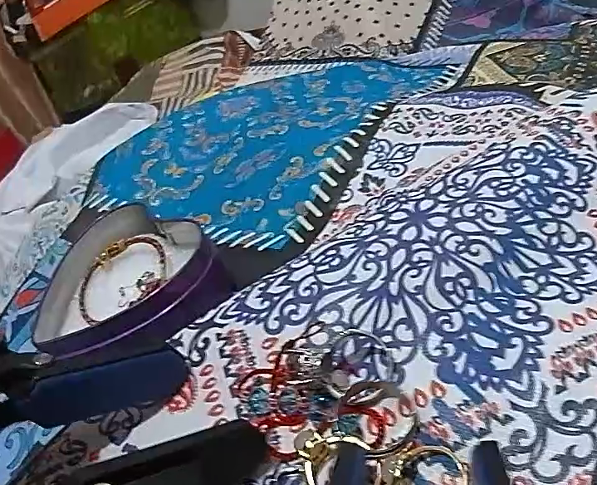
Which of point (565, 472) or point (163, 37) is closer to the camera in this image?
point (565, 472)

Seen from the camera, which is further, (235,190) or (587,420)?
(235,190)

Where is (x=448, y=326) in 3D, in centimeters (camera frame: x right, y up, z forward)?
(4.3, -2.4, 14.3)

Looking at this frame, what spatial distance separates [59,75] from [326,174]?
1.706 m

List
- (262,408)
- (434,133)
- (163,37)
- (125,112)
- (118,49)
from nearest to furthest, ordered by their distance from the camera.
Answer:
(262,408) < (434,133) < (125,112) < (118,49) < (163,37)

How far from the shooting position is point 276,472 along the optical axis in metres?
0.129

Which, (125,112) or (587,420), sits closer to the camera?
(587,420)

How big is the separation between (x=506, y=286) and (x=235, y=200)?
0.195 m

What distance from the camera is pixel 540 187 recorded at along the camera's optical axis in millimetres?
170

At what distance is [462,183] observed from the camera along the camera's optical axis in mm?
181

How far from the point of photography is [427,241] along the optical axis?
0.165 m

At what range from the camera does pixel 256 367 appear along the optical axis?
16.0 centimetres

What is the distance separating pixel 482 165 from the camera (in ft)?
0.609

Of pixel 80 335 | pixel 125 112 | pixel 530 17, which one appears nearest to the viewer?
pixel 80 335

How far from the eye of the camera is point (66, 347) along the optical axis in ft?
0.714

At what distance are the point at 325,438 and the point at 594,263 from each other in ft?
0.342

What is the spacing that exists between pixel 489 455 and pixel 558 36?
1.335 feet

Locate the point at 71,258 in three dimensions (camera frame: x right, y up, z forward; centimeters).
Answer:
(-12.9, -0.4, 27.2)

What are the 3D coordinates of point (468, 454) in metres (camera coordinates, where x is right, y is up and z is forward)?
(0.041, -0.052, 0.113)

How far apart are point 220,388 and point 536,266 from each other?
0.360 ft

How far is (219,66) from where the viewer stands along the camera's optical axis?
105.8cm

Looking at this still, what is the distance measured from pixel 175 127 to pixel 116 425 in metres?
0.272

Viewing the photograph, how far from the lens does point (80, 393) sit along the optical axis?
0.477 ft
